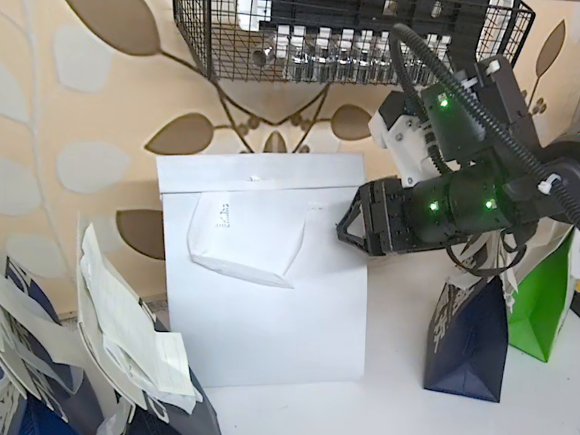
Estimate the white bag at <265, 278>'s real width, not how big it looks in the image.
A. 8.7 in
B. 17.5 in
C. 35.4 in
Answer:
A
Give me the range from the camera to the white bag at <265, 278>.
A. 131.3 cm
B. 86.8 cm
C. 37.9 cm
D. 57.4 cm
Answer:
D
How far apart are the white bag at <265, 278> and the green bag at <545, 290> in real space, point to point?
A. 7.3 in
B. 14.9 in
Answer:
B
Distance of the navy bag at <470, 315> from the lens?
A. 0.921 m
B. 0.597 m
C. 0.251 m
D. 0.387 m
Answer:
B
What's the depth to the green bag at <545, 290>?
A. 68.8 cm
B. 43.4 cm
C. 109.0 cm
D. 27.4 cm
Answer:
A
